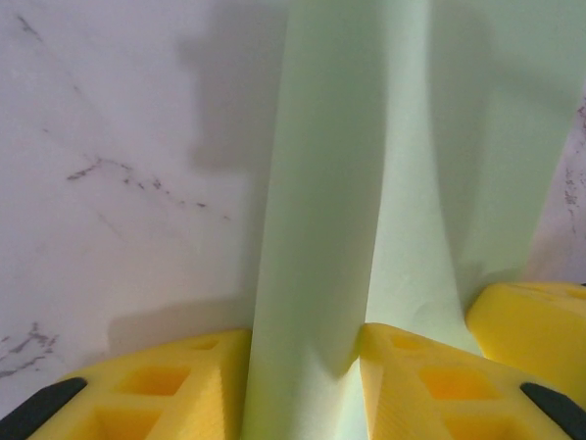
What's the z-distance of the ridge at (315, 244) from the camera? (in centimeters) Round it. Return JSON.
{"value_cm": 9}
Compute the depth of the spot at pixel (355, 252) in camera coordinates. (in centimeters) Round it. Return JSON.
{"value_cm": 9}
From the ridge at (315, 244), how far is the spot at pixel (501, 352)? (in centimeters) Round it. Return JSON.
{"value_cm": 6}
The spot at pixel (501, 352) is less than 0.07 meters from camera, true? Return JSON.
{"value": false}
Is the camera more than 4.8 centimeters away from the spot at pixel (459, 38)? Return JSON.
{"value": true}
